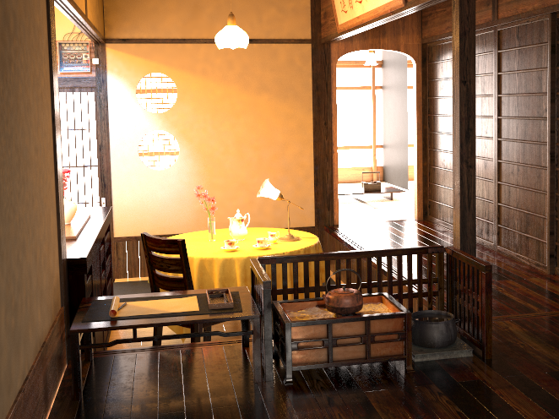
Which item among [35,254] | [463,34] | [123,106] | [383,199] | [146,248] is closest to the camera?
[35,254]

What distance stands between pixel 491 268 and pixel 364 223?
4560mm

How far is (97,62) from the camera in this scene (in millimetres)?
7690

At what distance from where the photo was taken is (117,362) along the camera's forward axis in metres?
4.10

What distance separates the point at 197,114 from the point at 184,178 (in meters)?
0.69

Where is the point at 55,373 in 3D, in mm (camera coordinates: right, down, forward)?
(-1059, 776, 3696)

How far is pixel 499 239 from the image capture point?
6.58 metres

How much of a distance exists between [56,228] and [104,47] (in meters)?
4.17

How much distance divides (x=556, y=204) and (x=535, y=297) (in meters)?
0.94

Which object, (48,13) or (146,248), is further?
(146,248)

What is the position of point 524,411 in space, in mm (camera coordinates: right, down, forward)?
(1066, 879, 3238)

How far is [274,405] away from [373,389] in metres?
0.49

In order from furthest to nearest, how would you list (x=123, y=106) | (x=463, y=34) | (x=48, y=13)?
(x=123, y=106) > (x=463, y=34) > (x=48, y=13)

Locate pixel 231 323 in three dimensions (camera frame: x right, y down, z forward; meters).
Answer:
(-0.39, 0.94, 6.26)

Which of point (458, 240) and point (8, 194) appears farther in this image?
point (458, 240)

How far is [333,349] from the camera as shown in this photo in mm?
3735

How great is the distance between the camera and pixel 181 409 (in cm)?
344

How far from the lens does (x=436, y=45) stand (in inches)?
312

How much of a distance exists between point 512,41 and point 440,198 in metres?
2.39

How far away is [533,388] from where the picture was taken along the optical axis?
138 inches

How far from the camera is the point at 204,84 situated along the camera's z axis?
312 inches

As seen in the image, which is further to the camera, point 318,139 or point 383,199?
point 383,199

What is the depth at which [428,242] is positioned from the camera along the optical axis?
7178 millimetres
